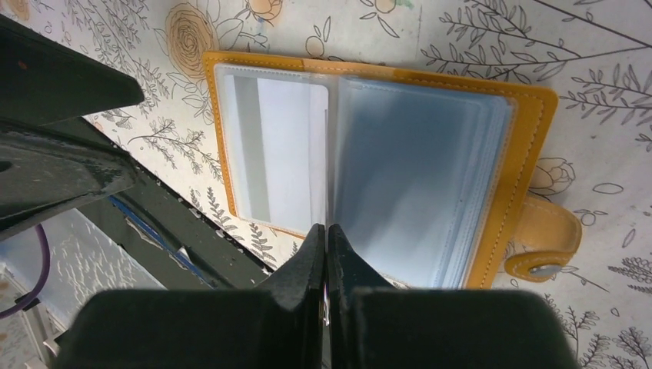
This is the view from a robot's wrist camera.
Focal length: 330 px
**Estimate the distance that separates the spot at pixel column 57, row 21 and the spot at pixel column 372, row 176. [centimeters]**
25.0

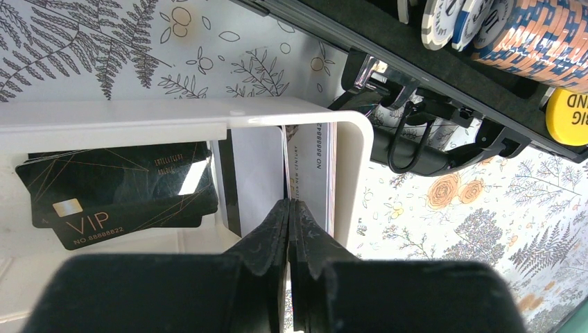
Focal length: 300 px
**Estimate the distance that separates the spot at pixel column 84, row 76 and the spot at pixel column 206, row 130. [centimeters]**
7.8

